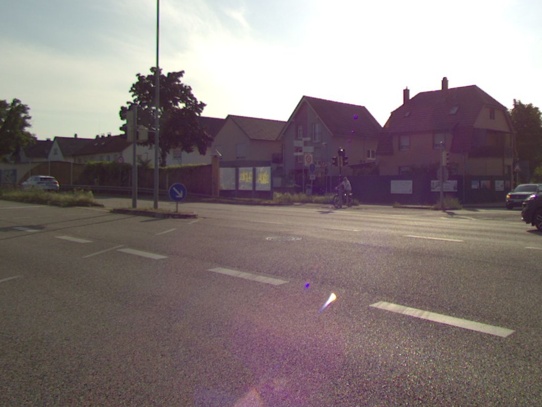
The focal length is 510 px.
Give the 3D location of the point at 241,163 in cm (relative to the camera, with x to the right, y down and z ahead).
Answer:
(-362, -506, 6748)

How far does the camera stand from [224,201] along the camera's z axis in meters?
31.4

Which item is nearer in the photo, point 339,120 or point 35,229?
point 35,229

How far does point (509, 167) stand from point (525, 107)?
16702 mm

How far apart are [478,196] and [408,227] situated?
87.7 ft

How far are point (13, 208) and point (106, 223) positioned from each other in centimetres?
961

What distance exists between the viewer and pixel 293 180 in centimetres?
6036

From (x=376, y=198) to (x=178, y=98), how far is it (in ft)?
69.7

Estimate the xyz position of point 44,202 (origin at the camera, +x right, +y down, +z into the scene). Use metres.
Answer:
(-10.06, -0.10, 24.72)

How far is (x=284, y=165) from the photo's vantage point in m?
61.5

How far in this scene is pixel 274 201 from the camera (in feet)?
106

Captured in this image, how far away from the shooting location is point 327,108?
59321mm

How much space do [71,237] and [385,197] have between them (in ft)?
103

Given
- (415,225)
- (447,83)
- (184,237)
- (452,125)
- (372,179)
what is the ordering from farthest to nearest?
(447,83)
(452,125)
(372,179)
(415,225)
(184,237)

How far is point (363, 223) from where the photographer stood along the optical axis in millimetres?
16561

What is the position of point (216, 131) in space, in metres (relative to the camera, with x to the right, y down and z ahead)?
(-7.23, -9.58, 71.10)

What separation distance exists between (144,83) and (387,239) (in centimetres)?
4211

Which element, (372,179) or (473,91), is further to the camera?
(473,91)

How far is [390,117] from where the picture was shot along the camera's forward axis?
170ft

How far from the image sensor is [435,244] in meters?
10.2

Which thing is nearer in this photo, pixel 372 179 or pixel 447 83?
pixel 372 179

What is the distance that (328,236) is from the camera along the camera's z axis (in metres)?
11.5

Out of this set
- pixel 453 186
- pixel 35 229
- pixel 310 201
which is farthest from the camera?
pixel 453 186
